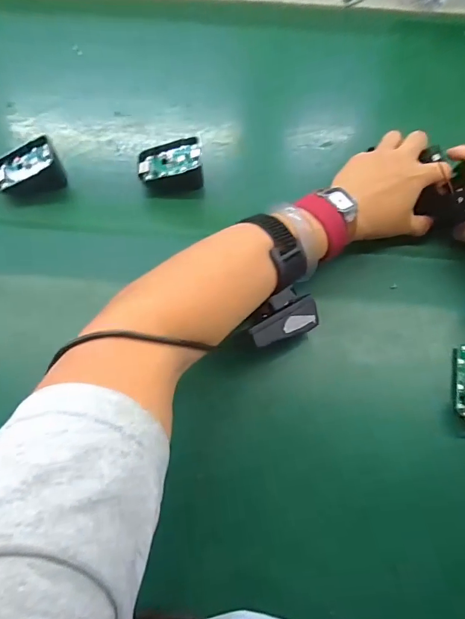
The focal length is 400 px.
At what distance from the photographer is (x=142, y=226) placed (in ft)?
1.43

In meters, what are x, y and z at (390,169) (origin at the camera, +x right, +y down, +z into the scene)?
(0.140, -0.125, 0.354)

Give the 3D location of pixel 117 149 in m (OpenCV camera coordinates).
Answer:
(-0.130, -0.180, 0.444)

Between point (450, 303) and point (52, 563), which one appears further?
point (450, 303)

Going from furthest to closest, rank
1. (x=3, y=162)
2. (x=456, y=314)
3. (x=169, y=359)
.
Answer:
(x=3, y=162)
(x=456, y=314)
(x=169, y=359)

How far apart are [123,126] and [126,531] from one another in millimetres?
430

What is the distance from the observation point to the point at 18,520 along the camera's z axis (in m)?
0.14

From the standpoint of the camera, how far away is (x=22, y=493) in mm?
150

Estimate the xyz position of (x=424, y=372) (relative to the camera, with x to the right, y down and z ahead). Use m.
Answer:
(0.169, 0.054, 0.359)

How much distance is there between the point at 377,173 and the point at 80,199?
301mm

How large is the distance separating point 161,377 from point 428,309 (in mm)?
262

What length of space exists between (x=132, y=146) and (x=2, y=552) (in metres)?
0.41

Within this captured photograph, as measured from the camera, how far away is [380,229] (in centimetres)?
36.1

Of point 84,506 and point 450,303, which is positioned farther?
point 450,303

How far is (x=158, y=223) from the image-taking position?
43.8 cm

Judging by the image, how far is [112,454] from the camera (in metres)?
0.17

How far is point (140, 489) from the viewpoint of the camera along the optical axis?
18.0 centimetres

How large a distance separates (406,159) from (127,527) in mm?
365

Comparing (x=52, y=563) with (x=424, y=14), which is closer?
(x=52, y=563)

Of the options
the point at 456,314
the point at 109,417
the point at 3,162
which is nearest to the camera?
the point at 109,417

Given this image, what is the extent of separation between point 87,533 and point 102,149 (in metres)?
0.40

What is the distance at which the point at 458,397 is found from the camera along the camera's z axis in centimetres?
34.0

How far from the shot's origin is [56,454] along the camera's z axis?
6.48 inches
